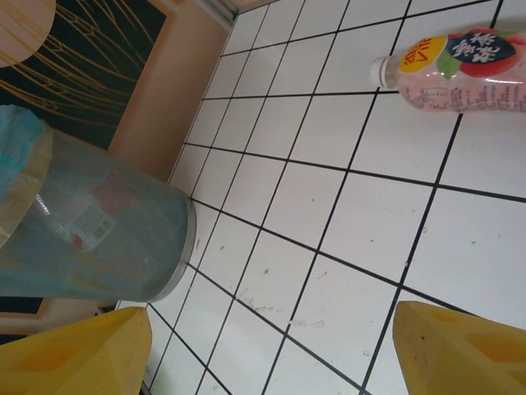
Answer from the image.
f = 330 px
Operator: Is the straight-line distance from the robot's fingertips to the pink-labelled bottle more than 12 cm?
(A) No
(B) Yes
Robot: (B) Yes
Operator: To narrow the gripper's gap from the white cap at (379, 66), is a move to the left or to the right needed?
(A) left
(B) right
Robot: (B) right
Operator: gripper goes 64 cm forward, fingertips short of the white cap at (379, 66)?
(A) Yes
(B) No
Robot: (B) No
